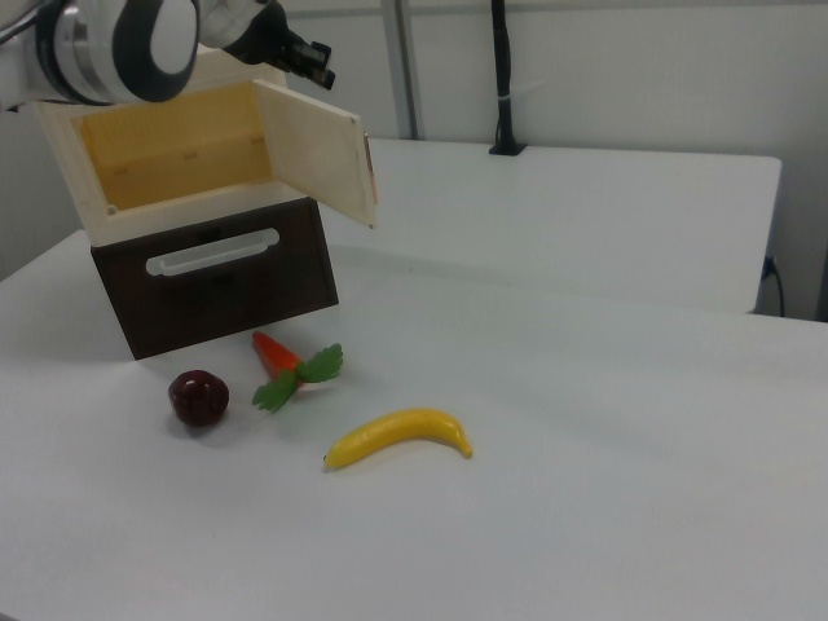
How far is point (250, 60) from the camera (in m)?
0.835
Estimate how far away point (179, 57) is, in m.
0.696
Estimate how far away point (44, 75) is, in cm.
71.6
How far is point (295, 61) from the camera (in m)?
0.875
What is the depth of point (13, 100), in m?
0.700
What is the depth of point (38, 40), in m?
0.705
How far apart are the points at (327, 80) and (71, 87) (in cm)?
31.8
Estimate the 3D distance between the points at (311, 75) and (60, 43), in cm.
29.8
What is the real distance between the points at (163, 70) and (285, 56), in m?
0.209
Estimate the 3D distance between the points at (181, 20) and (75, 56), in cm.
9.7
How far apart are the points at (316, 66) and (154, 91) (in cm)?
21.7
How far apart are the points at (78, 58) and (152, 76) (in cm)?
6.7
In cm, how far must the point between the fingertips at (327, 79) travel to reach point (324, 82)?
1.7
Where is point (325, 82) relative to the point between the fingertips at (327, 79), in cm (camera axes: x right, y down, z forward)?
-0.1, 0.8, -1.6
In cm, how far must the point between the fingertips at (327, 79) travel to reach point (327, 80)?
2.2
